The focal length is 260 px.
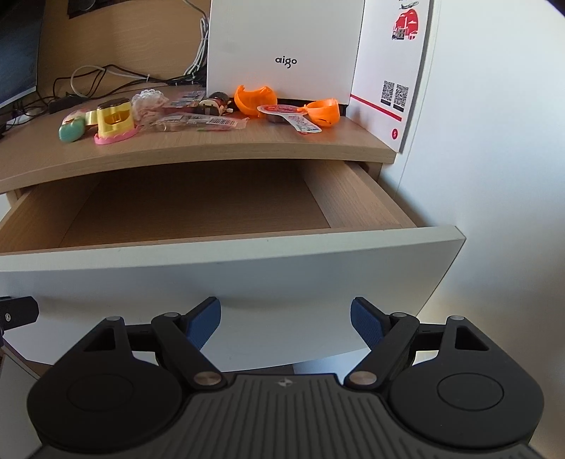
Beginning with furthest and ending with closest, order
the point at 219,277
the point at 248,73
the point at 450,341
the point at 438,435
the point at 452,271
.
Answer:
the point at 248,73 > the point at 452,271 > the point at 219,277 > the point at 450,341 > the point at 438,435

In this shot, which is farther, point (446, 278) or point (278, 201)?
point (278, 201)

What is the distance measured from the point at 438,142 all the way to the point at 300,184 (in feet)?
0.81

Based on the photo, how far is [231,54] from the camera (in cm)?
26.8

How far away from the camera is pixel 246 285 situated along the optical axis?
0.12 metres

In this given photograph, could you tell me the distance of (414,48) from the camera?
0.19 metres

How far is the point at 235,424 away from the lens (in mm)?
42

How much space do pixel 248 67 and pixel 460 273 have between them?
0.34 metres

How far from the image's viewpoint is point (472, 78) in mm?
144

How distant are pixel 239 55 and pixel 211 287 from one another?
0.994ft

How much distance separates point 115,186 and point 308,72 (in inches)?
14.27

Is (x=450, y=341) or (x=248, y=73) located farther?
(x=248, y=73)

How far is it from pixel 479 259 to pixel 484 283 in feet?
0.07

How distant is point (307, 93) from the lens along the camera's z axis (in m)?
0.33

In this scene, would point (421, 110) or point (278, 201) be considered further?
point (278, 201)

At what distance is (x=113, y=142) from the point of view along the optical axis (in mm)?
227

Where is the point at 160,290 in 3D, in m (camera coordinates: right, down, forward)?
(-0.061, 0.022, 0.113)

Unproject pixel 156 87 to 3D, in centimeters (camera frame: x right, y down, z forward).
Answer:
(-38.1, -45.1, 59.2)

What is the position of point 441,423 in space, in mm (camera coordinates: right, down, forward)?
(32, 38, 38)

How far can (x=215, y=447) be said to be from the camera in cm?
3.6

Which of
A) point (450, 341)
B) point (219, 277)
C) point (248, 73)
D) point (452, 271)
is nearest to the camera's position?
point (450, 341)

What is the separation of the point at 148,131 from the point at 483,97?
13.23 inches

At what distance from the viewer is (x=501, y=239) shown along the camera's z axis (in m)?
0.15
